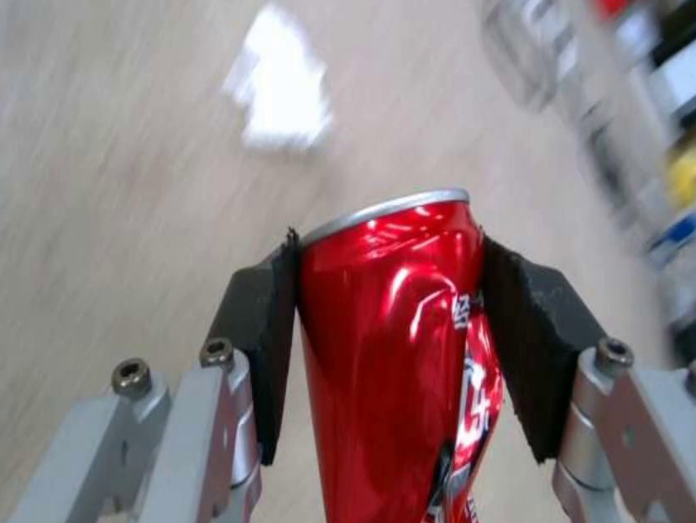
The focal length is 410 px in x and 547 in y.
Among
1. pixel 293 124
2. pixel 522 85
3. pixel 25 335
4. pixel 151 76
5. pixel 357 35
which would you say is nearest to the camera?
pixel 25 335

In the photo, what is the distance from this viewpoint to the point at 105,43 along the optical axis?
0.288 meters

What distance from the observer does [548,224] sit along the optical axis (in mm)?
714

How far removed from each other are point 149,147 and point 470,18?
2.108 feet

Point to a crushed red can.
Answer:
(395, 362)

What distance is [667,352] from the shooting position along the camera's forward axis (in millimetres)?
987

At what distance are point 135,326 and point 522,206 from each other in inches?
23.39

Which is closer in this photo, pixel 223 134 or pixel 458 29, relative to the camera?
pixel 223 134

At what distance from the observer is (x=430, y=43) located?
61.2 centimetres

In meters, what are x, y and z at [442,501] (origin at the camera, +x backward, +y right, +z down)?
(-0.113, 0.026, 0.050)

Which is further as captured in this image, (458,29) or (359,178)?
(458,29)

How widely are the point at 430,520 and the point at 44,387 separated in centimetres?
21.2

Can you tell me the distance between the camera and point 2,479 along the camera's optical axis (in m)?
0.199

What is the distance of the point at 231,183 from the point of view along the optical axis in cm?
32.2

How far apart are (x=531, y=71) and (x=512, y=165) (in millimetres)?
290

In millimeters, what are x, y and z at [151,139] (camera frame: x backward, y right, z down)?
(-290, -138, -64)

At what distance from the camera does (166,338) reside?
26.1cm

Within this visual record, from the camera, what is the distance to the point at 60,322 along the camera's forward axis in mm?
227
